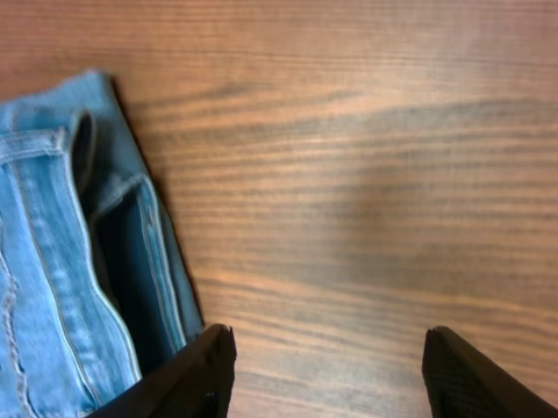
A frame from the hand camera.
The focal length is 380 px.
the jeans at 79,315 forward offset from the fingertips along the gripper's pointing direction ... 11.1 cm
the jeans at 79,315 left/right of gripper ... Left
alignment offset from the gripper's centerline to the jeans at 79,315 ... Left: 15.5 cm and down: 8.6 cm
